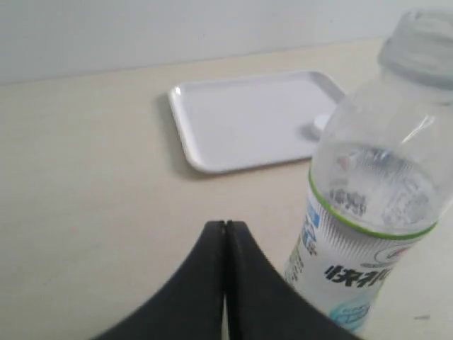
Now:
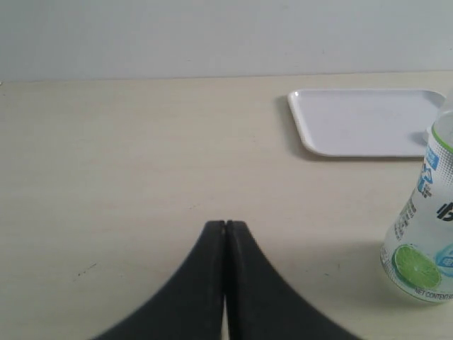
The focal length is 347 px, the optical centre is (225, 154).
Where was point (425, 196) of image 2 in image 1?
[311, 253]
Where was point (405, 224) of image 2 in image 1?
[294, 278]
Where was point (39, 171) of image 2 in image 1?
out of view
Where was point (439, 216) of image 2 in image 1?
[327, 277]
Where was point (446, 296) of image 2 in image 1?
out of view
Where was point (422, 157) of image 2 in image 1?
[311, 156]
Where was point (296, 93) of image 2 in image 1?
[177, 89]
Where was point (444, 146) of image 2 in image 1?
[323, 204]
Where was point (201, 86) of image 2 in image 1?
[62, 91]
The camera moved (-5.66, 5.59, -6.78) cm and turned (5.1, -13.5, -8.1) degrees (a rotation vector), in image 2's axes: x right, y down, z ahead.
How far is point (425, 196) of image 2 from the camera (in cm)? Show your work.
In image 1: (311, 253)
Lens distortion: small
Corrected for the turn = (311, 253) rotated by (-5.1, 13.5, 8.1) degrees = (390, 317)
Disparity in y = 317 - 196 = 121 px
Pixels from centre = 317 - 154 = 163 px
Depth = (focal length * move down - pixels from centre * move ahead) / disparity = (347 * 5.59 - 163 * (-6.78)) / 121 = (1939.73 - (-1105.14)) / 121 = 3044.87 / 121 = 25.2 cm
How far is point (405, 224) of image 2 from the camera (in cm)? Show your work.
In image 1: (294, 278)
Lens distortion: small
Corrected for the turn = (294, 278) rotated by (-5.1, 13.5, 8.1) degrees = (366, 341)
Disparity in y = 341 - 224 = 117 px
Pixels from centre = 341 - 154 = 187 px
Depth = (focal length * move down - pixels from centre * move ahead) / disparity = (347 * 5.59 - 187 * (-6.78)) / 117 = (1939.73 - (-1267.86)) / 117 = 3207.59 / 117 = 27.4 cm
